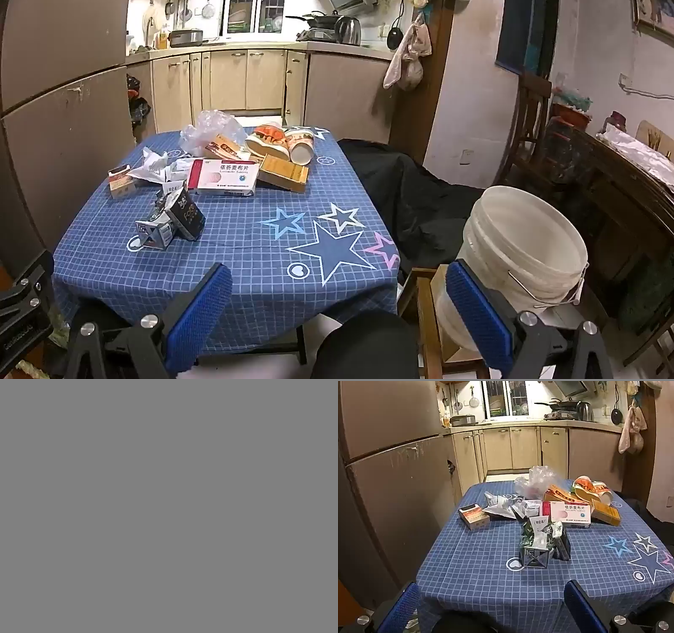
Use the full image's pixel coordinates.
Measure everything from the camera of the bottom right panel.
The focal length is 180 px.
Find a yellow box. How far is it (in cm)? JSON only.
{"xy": [606, 513], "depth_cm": 38.4}
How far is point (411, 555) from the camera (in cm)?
57.2
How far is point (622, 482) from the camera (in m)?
1.137
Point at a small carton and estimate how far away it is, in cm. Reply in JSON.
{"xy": [473, 517], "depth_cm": 45.7}
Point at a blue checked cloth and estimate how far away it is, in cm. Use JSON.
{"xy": [485, 582], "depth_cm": 30.5}
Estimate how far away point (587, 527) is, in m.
0.396
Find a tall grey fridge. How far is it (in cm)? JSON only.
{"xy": [382, 426], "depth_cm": 37.2}
